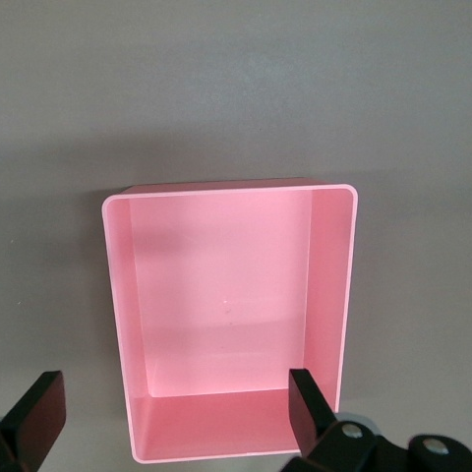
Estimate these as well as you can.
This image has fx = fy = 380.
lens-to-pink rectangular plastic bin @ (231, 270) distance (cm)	48.1
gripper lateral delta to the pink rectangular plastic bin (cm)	right by 5.1
